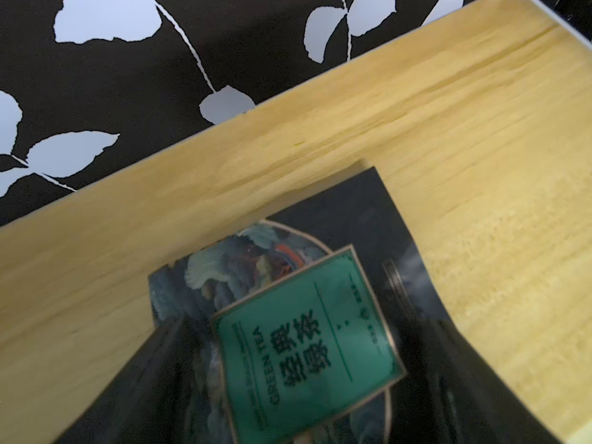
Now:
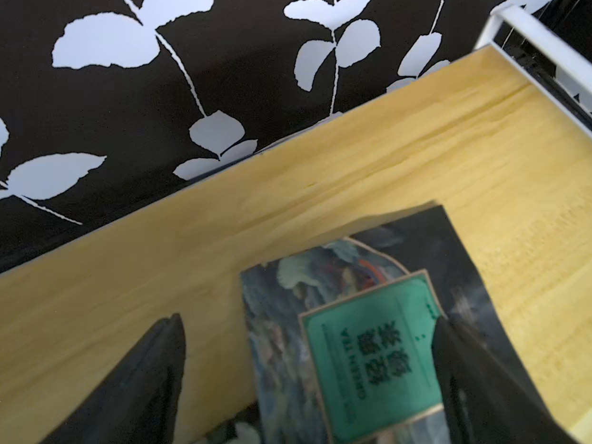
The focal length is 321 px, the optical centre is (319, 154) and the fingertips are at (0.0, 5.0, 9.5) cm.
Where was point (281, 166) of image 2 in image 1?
[269, 124]
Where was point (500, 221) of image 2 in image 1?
[515, 181]
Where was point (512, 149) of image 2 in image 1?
[533, 99]
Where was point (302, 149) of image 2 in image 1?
[292, 105]
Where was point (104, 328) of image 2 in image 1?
[72, 294]
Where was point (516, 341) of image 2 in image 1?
[528, 318]
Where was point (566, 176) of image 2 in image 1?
out of view
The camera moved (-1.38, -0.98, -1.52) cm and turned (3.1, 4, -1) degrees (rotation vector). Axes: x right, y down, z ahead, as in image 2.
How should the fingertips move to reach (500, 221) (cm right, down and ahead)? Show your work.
Same point in image 1: (515, 181)
Lens distortion: small, but non-square pixels can throw off triangulation
Depth by eye ≈ 13.5 cm
Right of the camera = (x - centre x) · depth / focal length = (500 - 319) · 13.5 / 321 = 7.6 cm
Down from the camera = (y - centre y) · depth / focal length = (221 - 154) · 13.5 / 321 = 2.8 cm
Offset = (right, down, depth) - fingertips = (7.6, 2.8, 13.5) - (0.0, 5.0, 9.5) = (7.6, -2.2, 4.0) cm
Between the fingers? no
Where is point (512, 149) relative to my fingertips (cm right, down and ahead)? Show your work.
Same point in image 1: (533, 99)
Lens distortion: small, but non-square pixels can throw off triangulation
Depth by eye ≈ 15.2 cm
Right of the camera = (x - centre x) · depth / focal length = (512 - 319) · 15.2 / 321 = 9.1 cm
Down from the camera = (y - centre y) · depth / focal length = (149 - 154) · 15.2 / 321 = -0.2 cm
Offset = (right, down, depth) - fingertips = (9.1, -0.2, 15.2) - (0.0, 5.0, 9.5) = (9.1, -5.2, 5.7) cm
Between the fingers? no
